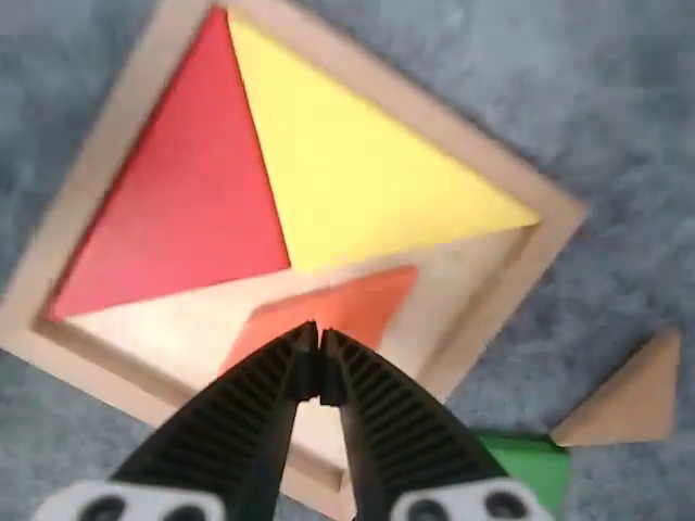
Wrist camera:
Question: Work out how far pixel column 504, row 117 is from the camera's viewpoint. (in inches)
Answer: approximately 5.6 inches

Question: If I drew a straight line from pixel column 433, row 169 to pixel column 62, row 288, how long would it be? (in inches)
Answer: approximately 4.4 inches

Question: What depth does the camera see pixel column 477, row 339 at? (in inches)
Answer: approximately 5.7 inches

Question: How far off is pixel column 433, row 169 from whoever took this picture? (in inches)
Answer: approximately 5.3 inches

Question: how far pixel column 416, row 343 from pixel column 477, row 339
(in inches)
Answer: approximately 0.7 inches

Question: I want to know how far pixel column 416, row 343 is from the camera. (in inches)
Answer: approximately 6.0 inches

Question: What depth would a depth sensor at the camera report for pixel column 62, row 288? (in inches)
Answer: approximately 5.6 inches

